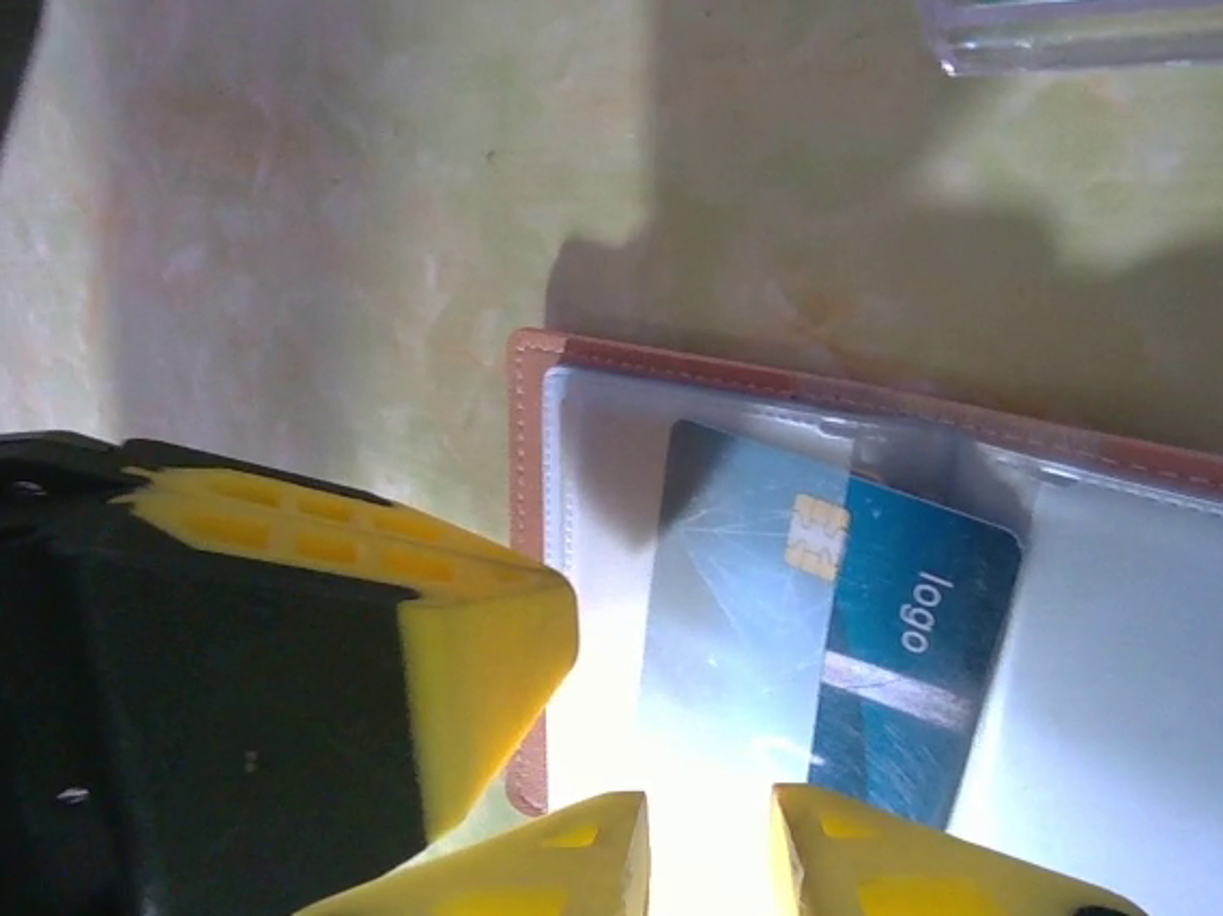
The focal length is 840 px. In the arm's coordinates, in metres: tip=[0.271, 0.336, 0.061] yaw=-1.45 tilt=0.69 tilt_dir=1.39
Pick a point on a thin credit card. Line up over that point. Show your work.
Thin credit card: pixel (828, 607)
Spot straight below the gripper: (863, 702)
Error right in the image ≈ -0.005 m
Error up in the image ≈ 0.014 m
Image right, in the arm's axes = (cos(yaw), sin(yaw)) = (cos(-1.45), sin(-1.45)) = (0.121, -0.993)
Image up, in the arm's axes = (-sin(yaw), cos(yaw)) = (0.993, 0.121)
Move = error right * image right + error up * image up = -0.005 * (0.121, -0.993) + 0.014 * (0.993, 0.121) = (0.013, 0.007) m
Goal = tip + move = (0.271, 0.336) + (0.013, 0.007) = (0.284, 0.343) m
Distance to move = sqrt(0.013^2 + 0.007^2) = 0.015 m
Lined up before moving (within 0.02 m)? 0.015 < 0.02, so yes
